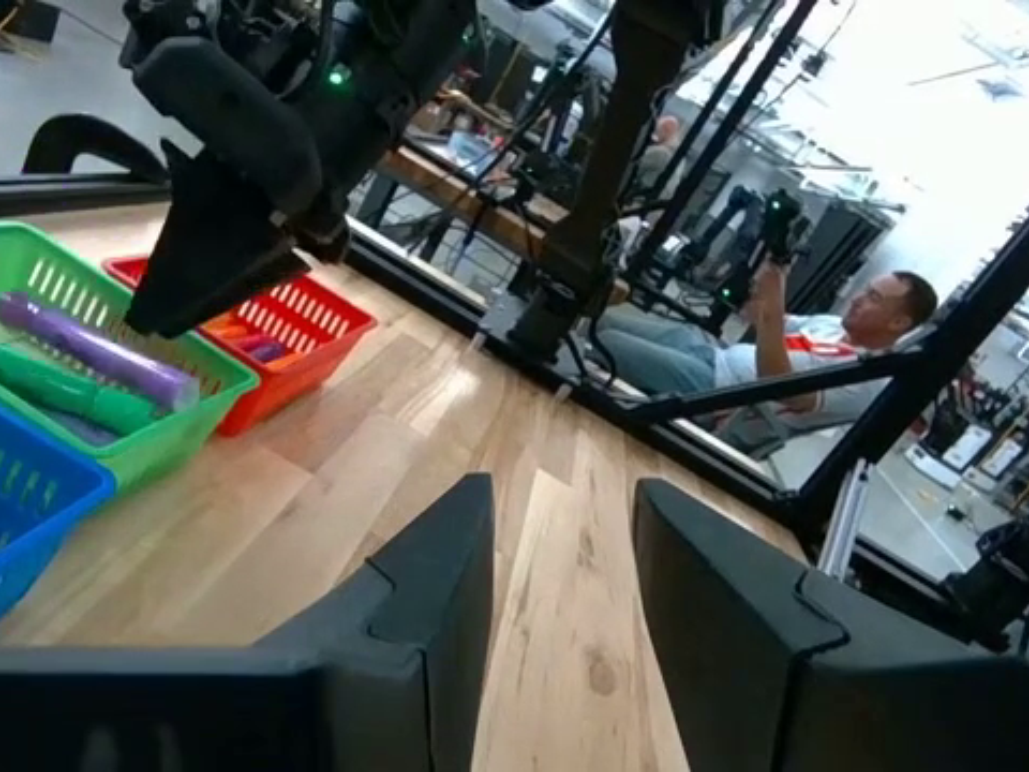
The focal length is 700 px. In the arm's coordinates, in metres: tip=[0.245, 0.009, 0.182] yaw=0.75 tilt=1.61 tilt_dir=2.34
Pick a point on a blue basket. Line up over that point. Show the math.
Blue basket: at (20, 485)
Spot straight below the gripper: below the picture
Error right in the picture ~ -0.132 m
Error up in the picture ~ 0.122 m
Picture right, in the arm's axes = (cos(yaw), sin(yaw)) = (cos(0.75), sin(0.75)) = (0.732, 0.682)
Picture up, in the arm's axes = (-sin(yaw), cos(yaw)) = (-0.682, 0.732)
Move = error right * picture right + error up * picture up = -0.132 * (0.732, 0.682) + 0.122 * (-0.682, 0.732) = (-0.180, -0.001) m
Goal = tip + move = (0.245, 0.009) + (-0.180, -0.001) = (0.065, 0.008) m
Length of the move = sqrt((-0.180)**2 + (-0.001)**2) = 0.180 m
Lined up already (within 0.02 m)? 0.180 >= 0.02, so no
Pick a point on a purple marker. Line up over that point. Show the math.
Purple marker: at (172, 389)
Spot straight below the gripper: below the picture
Error right in the picture ~ -0.124 m
Error up in the picture ~ 0.206 m
Picture right, in the arm's axes = (cos(yaw), sin(yaw)) = (cos(0.75), sin(0.75)) = (0.732, 0.682)
Picture up, in the arm's axes = (-sin(yaw), cos(yaw)) = (-0.682, 0.732)
Move = error right * picture right + error up * picture up = -0.124 * (0.732, 0.682) + 0.206 * (-0.682, 0.732) = (-0.231, 0.066) m
Goal = tip + move = (0.245, 0.009) + (-0.231, 0.066) = (0.014, 0.075) m
Length of the move = sqrt((-0.231)**2 + 0.066**2) = 0.240 m
Lined up already (within 0.02 m)? 0.240 >= 0.02, so no
